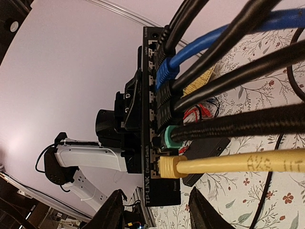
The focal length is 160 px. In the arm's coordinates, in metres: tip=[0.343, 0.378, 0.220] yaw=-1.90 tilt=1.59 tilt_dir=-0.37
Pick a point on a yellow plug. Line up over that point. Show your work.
Yellow plug: pixel (169, 167)
Going straight down, the gripper lands at: (166, 200)
Gap right in the picture: about 0.030 m
Gap up in the picture: about -0.005 m (as if seen from straight overhead; perspective puts the point's pixel above the landing spot)
Picture right, in the arm's axes = (cos(yaw), sin(yaw)) = (cos(-1.90), sin(-1.90)) = (-0.323, -0.946)
Picture up, in the arm's axes = (-sin(yaw), cos(yaw)) = (0.946, -0.323)
Move = gap right * picture right + gap up * picture up = 0.030 * (-0.323, -0.946) + (-0.005) * (0.946, -0.323) = (-0.014, -0.027) m
Target = tip + move = (0.343, 0.378) + (-0.014, -0.027) = (0.329, 0.351) m
Distance to move = sqrt((-0.014)^2 + (-0.027)^2) = 0.030 m
Lined up already (within 0.02 m)? 0.030 >= 0.02, so no
